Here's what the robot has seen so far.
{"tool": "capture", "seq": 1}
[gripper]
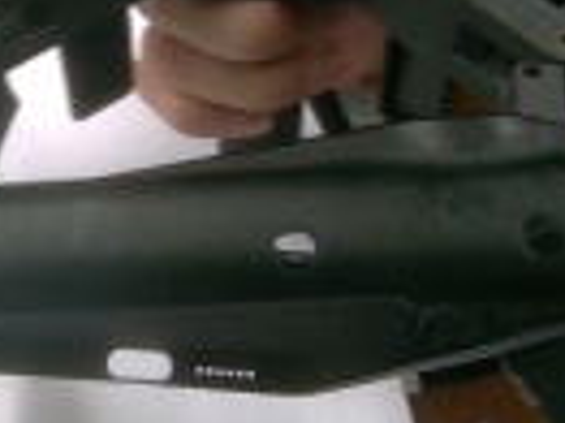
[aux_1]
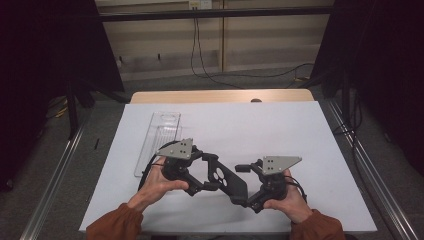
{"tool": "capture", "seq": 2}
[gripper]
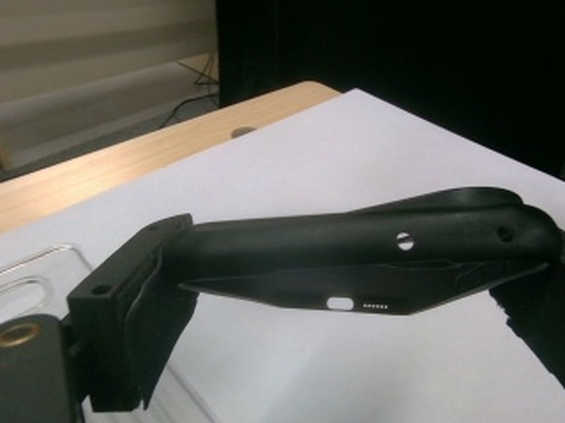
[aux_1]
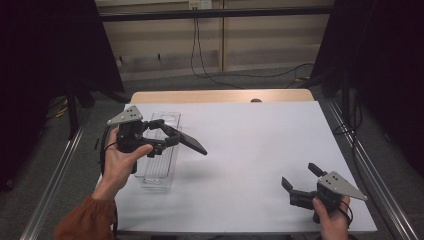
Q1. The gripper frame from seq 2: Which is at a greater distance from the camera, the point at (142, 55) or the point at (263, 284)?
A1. The point at (142, 55)

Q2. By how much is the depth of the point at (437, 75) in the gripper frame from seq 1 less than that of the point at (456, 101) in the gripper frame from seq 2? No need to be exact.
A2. 88 cm

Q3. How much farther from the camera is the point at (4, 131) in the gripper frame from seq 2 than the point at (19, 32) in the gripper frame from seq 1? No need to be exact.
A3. 141 cm

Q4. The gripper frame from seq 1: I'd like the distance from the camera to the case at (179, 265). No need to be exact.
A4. 7 cm

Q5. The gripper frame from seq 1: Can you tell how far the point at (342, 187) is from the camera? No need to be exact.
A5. 8 cm

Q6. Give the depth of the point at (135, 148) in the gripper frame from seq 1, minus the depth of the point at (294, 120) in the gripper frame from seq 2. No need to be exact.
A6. -20 cm

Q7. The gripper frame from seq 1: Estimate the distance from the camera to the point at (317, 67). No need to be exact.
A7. 23 cm

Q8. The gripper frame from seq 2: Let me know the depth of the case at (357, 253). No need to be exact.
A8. 8 cm

